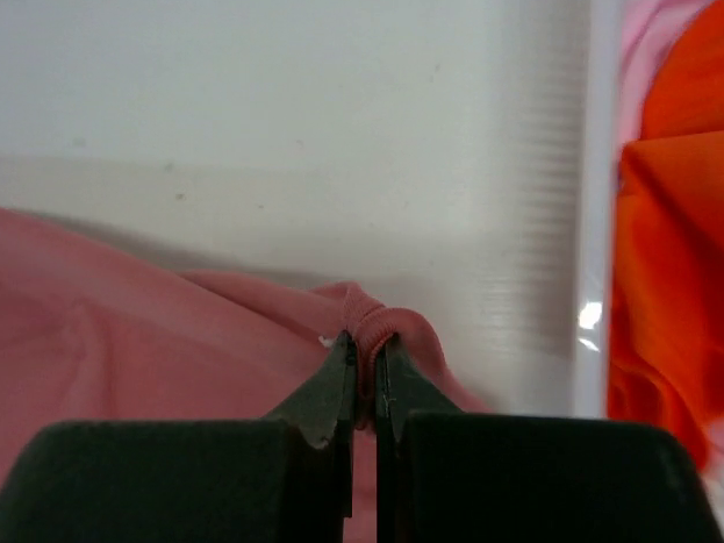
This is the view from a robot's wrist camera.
Which lies at a shorter distance from the camera: point 244,188 or the ribbed hem seen at 391,327? the ribbed hem seen at 391,327
Point 55,71: how much farther than the orange seen at 669,247? 18.6 cm
In three-dimensional space, how far apart are the ribbed hem seen at 391,327 and the orange seen at 669,247? 15.3 cm
Report the depth value at point 107,476. 3.2 cm
What distance is point 289,384 from the camera at? 30.6 cm
what depth is point 449,363 at 30.9 cm
For this image, determine the depth of point 543,313. 29.7 cm
